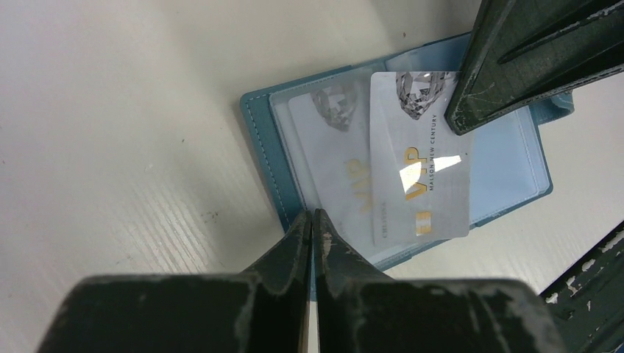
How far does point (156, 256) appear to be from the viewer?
0.139 metres

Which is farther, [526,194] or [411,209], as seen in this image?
[526,194]

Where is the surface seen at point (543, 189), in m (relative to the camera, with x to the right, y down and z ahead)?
(0.133, 0.007, 0.186)

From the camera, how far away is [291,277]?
0.074 m

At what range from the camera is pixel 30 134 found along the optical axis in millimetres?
129

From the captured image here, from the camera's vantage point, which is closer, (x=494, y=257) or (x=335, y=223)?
(x=335, y=223)

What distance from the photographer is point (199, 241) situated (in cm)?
14.4

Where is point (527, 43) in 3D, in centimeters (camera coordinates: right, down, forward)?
(8.5, -5.4, 12.6)

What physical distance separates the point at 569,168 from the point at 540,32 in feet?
0.369

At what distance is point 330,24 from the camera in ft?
0.524

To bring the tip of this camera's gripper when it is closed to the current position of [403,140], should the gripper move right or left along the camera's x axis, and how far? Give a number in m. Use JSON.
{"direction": "right", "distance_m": 0.044}

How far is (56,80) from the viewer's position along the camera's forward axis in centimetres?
13.1

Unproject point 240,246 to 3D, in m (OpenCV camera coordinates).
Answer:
(-0.036, 0.032, 0.148)

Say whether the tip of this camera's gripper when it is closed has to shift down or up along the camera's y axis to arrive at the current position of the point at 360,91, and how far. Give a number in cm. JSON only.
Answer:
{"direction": "up", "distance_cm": 6.1}

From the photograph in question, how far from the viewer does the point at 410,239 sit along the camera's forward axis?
0.163m

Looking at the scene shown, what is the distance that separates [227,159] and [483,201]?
0.138 metres

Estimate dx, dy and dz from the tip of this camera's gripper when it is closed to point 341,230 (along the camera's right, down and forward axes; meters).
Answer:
(0.014, 0.007, 0.006)

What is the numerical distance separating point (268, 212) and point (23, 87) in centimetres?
11.3

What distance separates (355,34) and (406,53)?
28 mm

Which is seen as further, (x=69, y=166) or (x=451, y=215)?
(x=451, y=215)

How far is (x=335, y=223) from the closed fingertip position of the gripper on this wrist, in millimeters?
13

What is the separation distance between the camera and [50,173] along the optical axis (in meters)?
0.130

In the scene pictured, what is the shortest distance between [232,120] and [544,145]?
0.182 metres

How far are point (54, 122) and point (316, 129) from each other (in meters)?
0.111

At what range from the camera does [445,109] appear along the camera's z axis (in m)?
0.153
